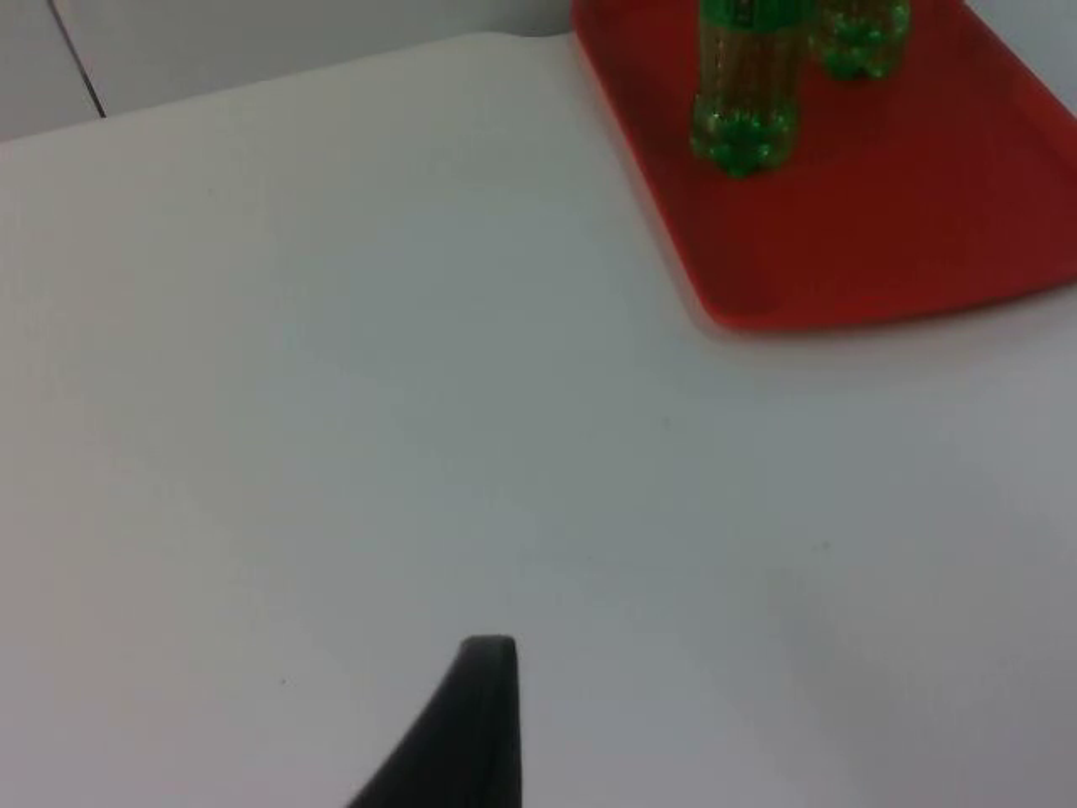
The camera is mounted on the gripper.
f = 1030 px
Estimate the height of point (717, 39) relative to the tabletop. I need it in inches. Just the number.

3.4

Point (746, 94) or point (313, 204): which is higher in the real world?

point (746, 94)

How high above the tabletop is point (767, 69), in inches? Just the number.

2.9

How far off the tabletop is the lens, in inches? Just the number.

15.5

